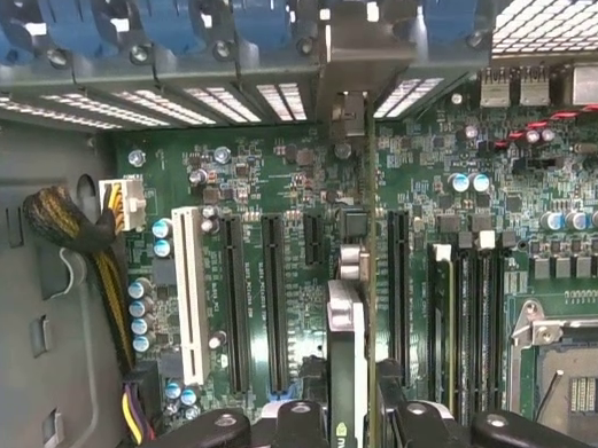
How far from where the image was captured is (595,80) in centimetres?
18.2

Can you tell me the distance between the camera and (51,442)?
0.180m

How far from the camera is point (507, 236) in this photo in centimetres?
20.2

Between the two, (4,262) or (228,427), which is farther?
(4,262)

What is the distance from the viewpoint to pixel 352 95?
0.144m

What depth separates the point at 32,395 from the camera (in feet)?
0.558

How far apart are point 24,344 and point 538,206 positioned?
0.229 m

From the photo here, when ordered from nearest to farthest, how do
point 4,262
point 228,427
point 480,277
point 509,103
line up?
1. point 228,427
2. point 4,262
3. point 509,103
4. point 480,277

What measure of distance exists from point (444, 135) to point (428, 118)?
11 millimetres

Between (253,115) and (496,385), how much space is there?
0.179 metres

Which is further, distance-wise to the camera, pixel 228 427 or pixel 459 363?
pixel 459 363

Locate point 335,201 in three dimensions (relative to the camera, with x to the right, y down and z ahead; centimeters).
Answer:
(1.8, -1.1, 22.2)

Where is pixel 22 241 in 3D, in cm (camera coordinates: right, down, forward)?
(-10.0, 0.6, 16.8)

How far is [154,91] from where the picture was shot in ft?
0.417

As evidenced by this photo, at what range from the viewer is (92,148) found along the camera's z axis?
216 millimetres

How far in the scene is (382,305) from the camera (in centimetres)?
22.4

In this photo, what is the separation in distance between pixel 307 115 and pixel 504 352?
0.506ft

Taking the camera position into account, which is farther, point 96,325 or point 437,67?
point 96,325

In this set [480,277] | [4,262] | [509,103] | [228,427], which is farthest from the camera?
[480,277]

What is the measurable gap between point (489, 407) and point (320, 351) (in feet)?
0.302

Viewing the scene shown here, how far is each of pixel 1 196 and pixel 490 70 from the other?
0.198 metres

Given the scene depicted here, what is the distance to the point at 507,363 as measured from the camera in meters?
0.224

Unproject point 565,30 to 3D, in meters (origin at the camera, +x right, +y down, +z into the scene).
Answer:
(0.090, -0.066, 0.147)
